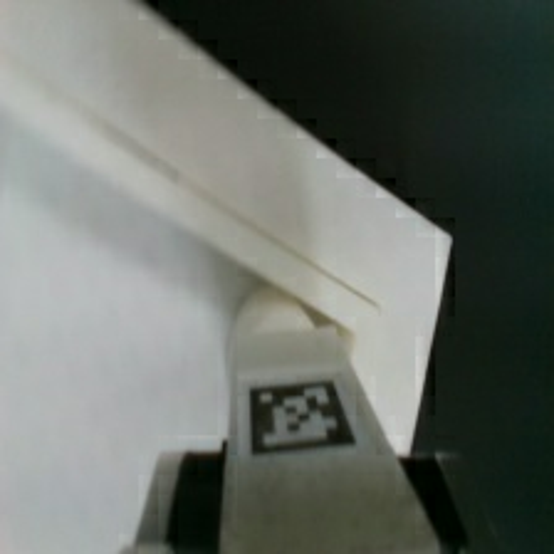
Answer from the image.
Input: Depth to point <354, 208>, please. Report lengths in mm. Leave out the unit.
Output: 125
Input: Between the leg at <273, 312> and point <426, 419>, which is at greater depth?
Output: point <426, 419>
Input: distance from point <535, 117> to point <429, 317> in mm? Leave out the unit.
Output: 79
